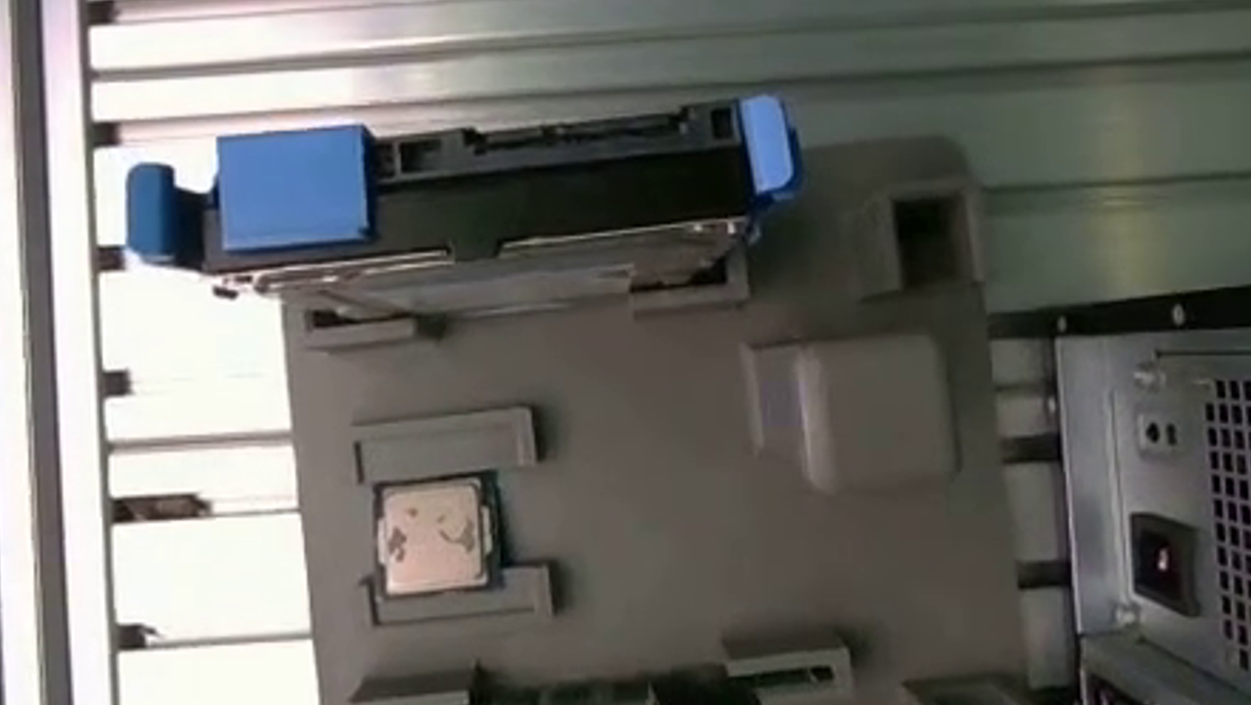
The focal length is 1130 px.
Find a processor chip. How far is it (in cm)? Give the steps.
Position in the image: (433, 533)
Endpoints: (379, 543), (489, 531)
Size in the image = √((489 − 379)² + (543 − 531)²) = 111 px
Real size ≈ 3.3 cm
Depth = focal length × real size / size in the image = 1130 × 3.3 / 111 = 33.6 cm
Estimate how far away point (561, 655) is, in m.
0.344
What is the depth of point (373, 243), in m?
0.202
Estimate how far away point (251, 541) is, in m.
0.350
